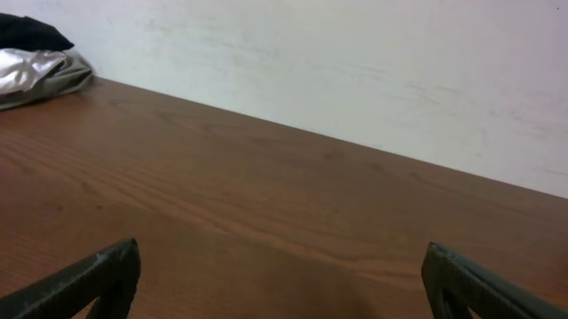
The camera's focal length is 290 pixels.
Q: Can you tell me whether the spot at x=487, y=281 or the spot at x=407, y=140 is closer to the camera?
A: The spot at x=487, y=281.
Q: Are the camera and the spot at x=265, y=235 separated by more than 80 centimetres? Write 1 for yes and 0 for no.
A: 0
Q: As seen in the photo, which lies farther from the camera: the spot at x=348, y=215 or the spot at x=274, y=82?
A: The spot at x=274, y=82.
